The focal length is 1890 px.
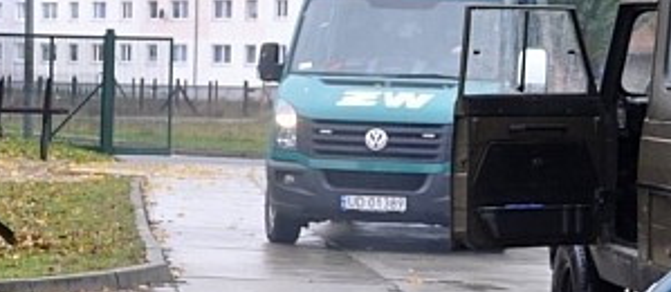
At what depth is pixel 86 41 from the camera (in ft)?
114

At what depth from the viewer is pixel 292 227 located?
18.0m

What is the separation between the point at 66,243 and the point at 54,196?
18.1ft

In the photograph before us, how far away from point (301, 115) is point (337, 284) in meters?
2.93

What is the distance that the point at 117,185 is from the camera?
956 inches

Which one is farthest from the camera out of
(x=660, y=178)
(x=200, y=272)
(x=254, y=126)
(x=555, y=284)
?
(x=254, y=126)

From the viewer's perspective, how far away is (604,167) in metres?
9.91

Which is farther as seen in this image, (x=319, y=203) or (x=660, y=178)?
(x=319, y=203)

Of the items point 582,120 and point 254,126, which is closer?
point 582,120

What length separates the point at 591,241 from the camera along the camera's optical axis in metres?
9.88

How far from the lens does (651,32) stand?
32.4ft

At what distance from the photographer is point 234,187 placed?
26.9 meters

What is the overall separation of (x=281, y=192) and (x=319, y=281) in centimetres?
282

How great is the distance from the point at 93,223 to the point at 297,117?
7.83ft

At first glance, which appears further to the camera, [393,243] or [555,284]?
[393,243]

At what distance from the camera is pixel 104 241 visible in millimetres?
16408

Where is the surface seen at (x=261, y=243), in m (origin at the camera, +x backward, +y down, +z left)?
(-18.14, 0.94, 0.71)

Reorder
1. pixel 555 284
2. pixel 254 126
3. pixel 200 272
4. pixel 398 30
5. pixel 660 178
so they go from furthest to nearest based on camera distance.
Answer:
pixel 254 126, pixel 398 30, pixel 200 272, pixel 555 284, pixel 660 178

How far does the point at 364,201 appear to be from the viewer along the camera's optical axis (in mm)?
17362

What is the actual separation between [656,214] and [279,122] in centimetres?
842

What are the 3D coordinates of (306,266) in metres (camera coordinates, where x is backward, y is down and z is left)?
(-16.09, 1.02, 0.25)

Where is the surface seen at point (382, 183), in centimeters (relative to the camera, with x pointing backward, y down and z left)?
(-1738, 34, -43)

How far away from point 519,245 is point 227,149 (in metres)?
32.0
